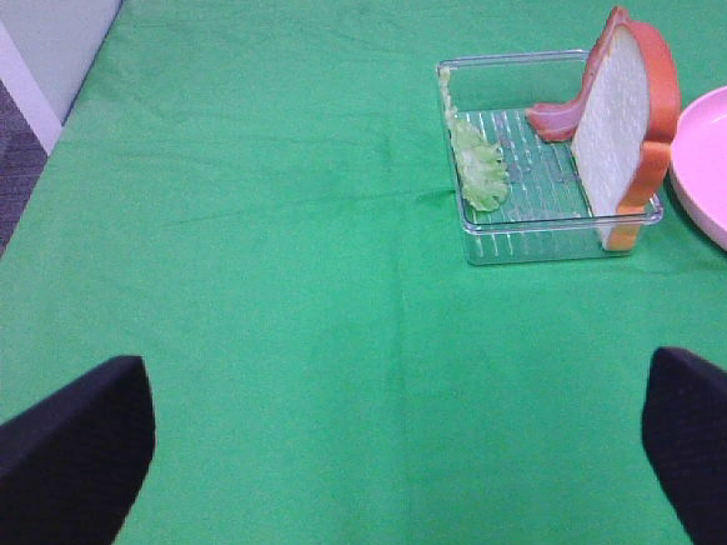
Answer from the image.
Input: How big is the sideways gap from the hand to the green cloth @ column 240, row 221, and which way? Answer in cm.
Output: Roughly 11.7 cm to the left for the green cloth.
Input: What's the camera depth reading for the green cloth? Answer in cm.
Output: Roughly 47.9 cm from the viewpoint.
